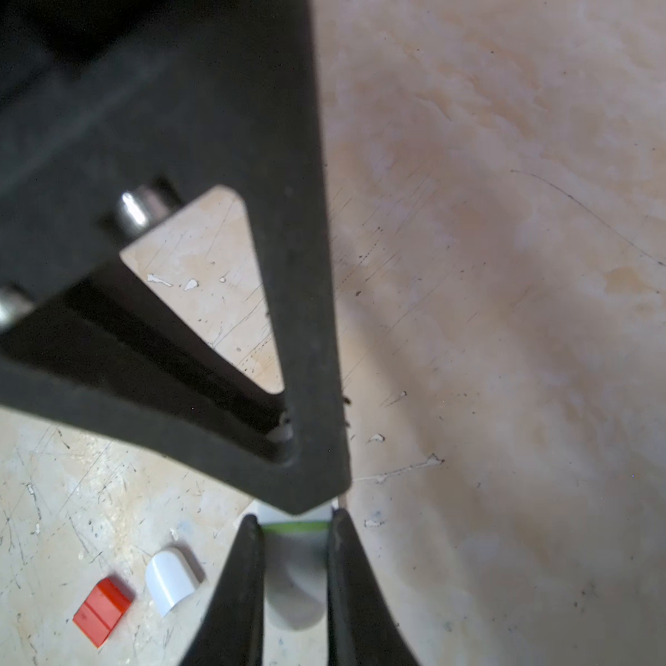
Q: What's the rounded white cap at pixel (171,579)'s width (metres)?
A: 0.019 meters.
